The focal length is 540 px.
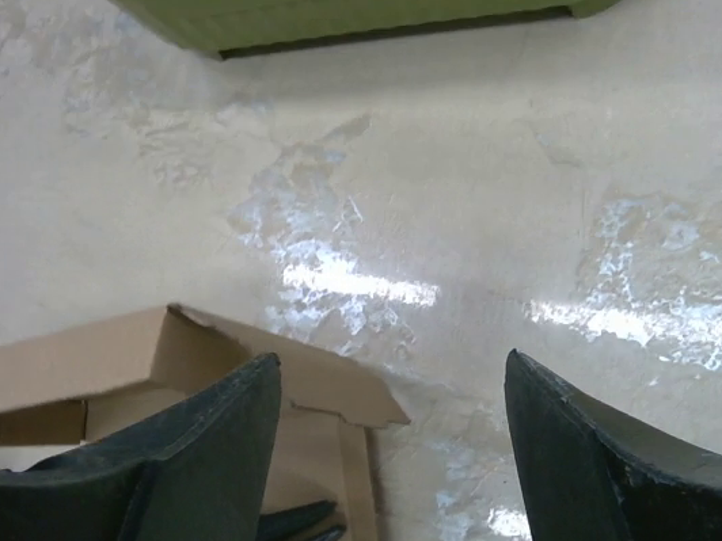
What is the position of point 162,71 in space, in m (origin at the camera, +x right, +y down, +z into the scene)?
(-0.149, -0.149, 0.416)

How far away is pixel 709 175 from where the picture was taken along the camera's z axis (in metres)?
0.254

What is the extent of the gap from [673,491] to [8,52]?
59.8 centimetres

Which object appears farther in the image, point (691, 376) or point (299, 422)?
point (299, 422)

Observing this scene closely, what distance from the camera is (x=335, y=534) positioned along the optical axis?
0.282 meters

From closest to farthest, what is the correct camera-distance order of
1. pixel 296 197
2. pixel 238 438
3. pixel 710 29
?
pixel 238 438
pixel 710 29
pixel 296 197

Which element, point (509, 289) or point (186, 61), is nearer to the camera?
point (509, 289)

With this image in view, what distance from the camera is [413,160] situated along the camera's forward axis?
32.0cm

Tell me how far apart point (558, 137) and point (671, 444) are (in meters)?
0.239

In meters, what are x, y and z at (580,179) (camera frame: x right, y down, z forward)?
(0.116, -0.048, 0.279)

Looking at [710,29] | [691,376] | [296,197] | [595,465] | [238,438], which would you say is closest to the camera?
[595,465]

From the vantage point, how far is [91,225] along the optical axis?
413mm

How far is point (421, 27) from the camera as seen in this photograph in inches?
13.21

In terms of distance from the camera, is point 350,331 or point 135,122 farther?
point 135,122

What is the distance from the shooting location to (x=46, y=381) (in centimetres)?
20.1

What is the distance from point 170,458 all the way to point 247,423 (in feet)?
0.129

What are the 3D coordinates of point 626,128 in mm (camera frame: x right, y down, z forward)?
(139, -75, 275)

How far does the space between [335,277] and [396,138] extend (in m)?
0.091

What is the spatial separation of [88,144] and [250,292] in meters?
0.200

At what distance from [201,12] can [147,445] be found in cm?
30.1

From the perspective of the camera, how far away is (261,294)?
0.342 meters

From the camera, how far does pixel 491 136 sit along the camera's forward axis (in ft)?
0.995

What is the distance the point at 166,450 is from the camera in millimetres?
81
